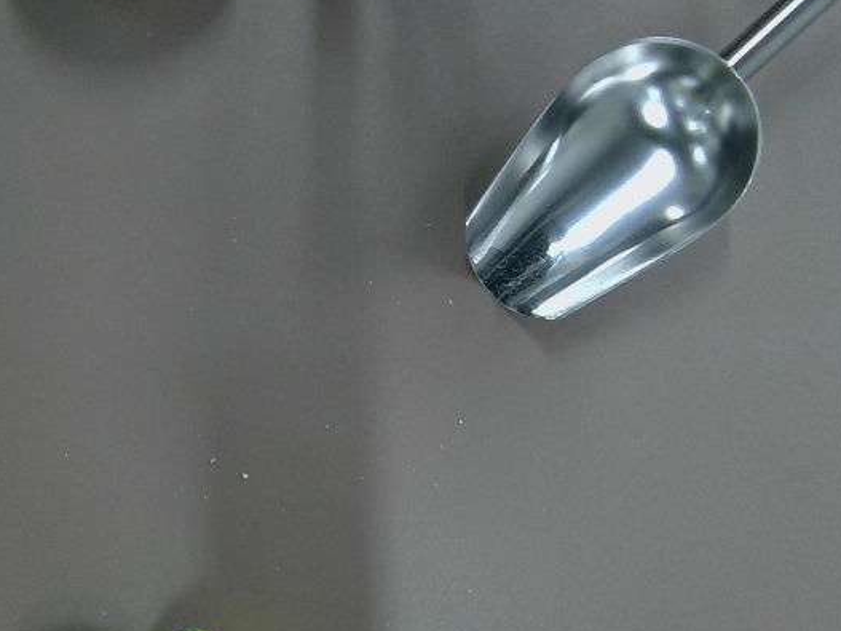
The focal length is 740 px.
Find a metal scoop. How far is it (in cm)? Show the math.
Pixel: (616, 182)
Edge pixels: (613, 51), (750, 180)
Apparent size = sqrt((750 - 613)**2 + (180 - 51)**2) = 188 px
Physical size ~ 9.0 cm
Distance from the camera = focal length * physical size / apparent size = 740 * 9.0 / 188 = 35.4 cm
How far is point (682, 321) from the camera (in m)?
0.383
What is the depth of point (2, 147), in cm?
41.9
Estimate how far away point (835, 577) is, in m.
0.370
